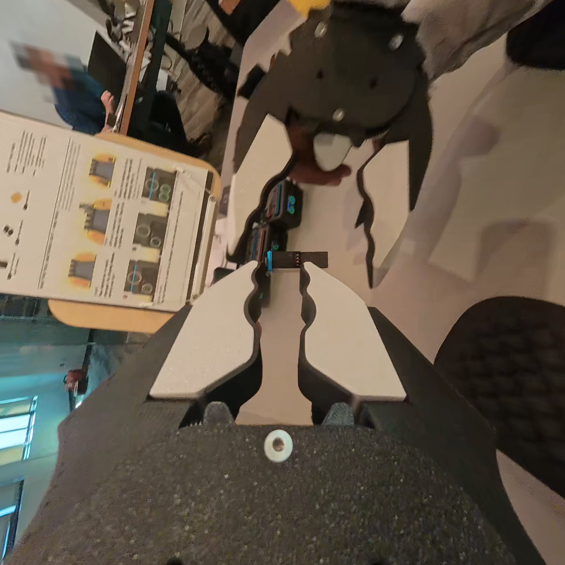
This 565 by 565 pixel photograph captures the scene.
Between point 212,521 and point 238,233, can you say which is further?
point 238,233

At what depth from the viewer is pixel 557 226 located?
0.206m

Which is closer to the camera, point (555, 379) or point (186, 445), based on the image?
point (186, 445)

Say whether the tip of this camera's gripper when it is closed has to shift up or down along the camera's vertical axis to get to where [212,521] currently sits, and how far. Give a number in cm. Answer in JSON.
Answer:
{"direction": "down", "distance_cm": 4.9}

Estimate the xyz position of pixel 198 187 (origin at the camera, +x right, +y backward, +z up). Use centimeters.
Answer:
(-16.4, -46.2, 18.6)

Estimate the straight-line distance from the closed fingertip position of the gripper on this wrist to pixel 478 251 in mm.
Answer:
225

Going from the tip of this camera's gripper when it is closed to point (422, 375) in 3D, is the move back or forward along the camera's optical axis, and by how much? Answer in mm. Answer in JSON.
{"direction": "back", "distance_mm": 75}

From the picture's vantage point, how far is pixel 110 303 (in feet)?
1.363

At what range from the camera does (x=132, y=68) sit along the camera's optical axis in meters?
1.438

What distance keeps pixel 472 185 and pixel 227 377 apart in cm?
31.7

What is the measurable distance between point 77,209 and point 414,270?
53.0 centimetres

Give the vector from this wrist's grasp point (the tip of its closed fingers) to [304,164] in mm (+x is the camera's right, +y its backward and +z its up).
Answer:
(18, -36, 80)

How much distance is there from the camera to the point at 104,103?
5.992ft

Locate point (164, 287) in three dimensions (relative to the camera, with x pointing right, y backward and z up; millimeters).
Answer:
(-220, -441, -9)

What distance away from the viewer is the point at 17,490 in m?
3.920

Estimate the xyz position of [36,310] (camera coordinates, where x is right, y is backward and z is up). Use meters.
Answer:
(-4.204, -4.058, -0.471)

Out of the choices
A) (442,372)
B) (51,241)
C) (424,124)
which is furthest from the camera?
(51,241)

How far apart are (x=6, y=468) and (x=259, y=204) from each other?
23.016 ft

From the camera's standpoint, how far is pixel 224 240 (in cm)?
60.6

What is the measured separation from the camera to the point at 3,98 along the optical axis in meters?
2.970

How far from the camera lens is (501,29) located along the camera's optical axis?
0.176 metres

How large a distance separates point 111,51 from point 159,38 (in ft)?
1.336

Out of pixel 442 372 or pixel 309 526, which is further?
pixel 442 372

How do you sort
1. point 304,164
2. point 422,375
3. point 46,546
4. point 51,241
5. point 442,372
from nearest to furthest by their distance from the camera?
point 46,546 → point 422,375 → point 304,164 → point 442,372 → point 51,241

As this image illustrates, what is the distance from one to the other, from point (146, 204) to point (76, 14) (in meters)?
5.297

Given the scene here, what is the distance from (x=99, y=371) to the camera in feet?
14.927

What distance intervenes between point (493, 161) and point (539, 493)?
29.8 cm
